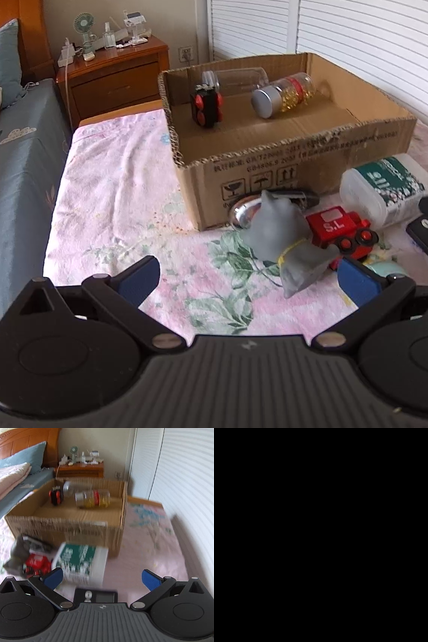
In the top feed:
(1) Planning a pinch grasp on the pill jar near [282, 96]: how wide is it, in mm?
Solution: Probably around 42 millimeters.
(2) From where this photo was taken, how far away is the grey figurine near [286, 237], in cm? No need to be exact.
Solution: Somewhere near 20 centimeters.
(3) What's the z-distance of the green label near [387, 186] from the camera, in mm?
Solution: It's roughly 232 millimeters from the lens.
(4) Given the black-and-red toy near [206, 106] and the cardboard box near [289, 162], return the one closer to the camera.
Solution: It's the cardboard box.
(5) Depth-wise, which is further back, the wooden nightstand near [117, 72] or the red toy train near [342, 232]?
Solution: Looks like the wooden nightstand.
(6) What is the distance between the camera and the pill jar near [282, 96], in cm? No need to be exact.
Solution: 34 centimeters, roughly.
